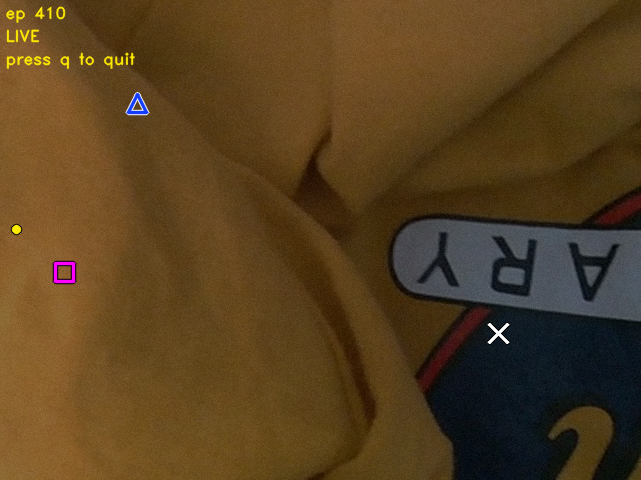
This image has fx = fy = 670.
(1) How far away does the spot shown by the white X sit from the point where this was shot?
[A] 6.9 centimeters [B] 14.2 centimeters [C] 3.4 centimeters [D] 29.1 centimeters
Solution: [B]
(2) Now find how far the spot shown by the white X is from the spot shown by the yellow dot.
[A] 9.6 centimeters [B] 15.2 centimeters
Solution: [A]
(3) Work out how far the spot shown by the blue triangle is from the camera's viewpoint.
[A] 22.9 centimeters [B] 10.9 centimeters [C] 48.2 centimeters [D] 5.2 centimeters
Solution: [B]
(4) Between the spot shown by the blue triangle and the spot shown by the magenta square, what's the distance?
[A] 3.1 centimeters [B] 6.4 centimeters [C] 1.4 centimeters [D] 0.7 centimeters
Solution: [A]
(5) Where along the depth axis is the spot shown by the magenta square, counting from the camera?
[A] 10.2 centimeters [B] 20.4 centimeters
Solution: [A]
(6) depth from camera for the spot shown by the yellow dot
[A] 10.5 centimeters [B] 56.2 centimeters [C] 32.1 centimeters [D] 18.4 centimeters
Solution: [A]
